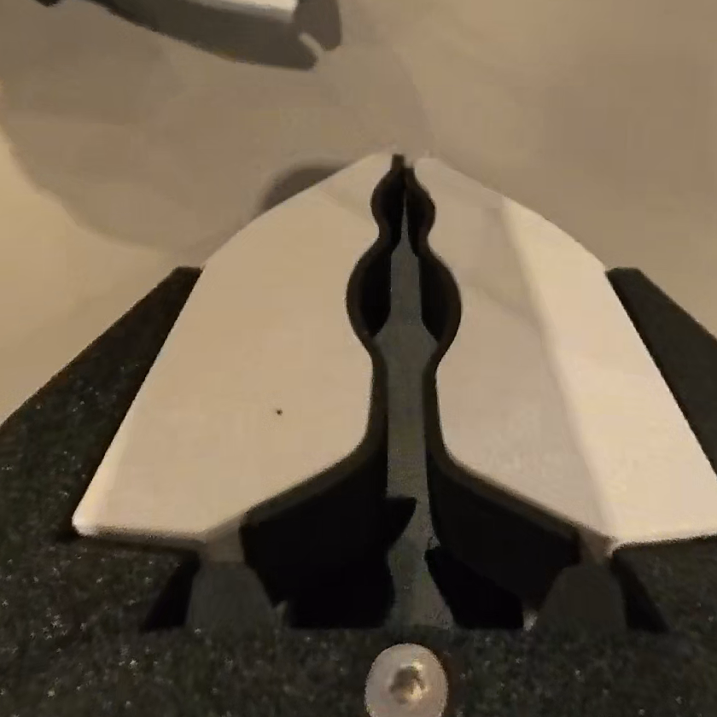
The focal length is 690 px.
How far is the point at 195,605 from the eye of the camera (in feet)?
0.207

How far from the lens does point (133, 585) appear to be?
2.57 inches

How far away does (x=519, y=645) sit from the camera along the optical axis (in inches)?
2.19

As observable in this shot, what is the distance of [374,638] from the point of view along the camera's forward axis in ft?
0.187

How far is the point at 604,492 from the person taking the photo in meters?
0.069

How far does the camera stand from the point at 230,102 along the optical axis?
0.174 meters

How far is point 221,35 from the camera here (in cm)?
17.8

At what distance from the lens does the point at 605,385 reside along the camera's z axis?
0.078m

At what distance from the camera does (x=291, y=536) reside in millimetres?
72
